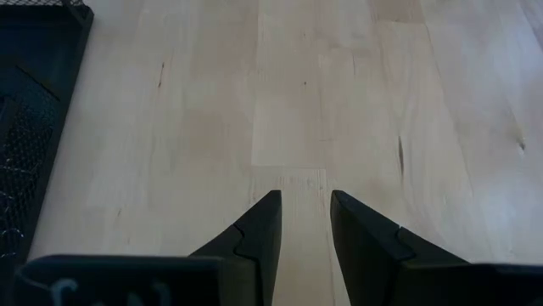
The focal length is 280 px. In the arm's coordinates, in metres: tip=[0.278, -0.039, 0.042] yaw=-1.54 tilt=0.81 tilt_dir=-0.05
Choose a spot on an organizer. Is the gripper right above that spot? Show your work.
Organizer: pixel (34, 127)
Spot straight below the gripper: (284, 230)
Gap right in the picture ~ -0.142 m
Gap up in the picture ~ 0.048 m
Picture right, in the arm's axes = (cos(yaw), sin(yaw)) = (cos(-1.54), sin(-1.54)) = (0.031, -1.000)
Picture up, in the arm's axes = (-sin(yaw), cos(yaw)) = (1.000, 0.031)
Move = gap right * picture right + gap up * picture up = -0.142 * (0.031, -1.000) + 0.048 * (1.000, 0.031) = (0.044, 0.143) m
New position = tip + move = (0.278, -0.039) + (0.044, 0.143) = (0.322, 0.104) m
Length of the move = sqrt(0.044**2 + 0.143**2) = 0.150 m
Lined up (within 0.02 m)? 0.150 >= 0.02, so no
